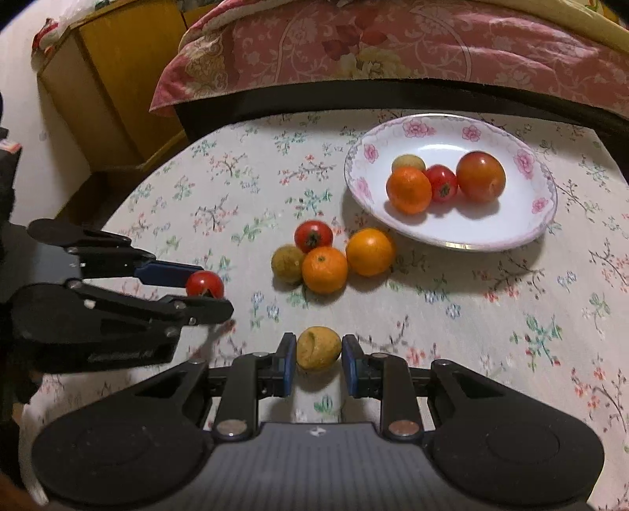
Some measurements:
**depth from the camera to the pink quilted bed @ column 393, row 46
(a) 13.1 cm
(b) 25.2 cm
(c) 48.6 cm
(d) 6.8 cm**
b

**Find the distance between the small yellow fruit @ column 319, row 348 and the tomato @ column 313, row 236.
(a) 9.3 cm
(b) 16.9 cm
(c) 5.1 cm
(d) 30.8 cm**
a

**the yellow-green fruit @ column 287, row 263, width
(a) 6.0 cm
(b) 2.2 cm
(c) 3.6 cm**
b

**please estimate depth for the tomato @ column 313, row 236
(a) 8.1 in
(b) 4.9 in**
a

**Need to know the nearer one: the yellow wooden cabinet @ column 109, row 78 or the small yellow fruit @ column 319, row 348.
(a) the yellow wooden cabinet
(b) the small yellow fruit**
b

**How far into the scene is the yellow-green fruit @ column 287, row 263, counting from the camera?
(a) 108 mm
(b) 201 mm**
b

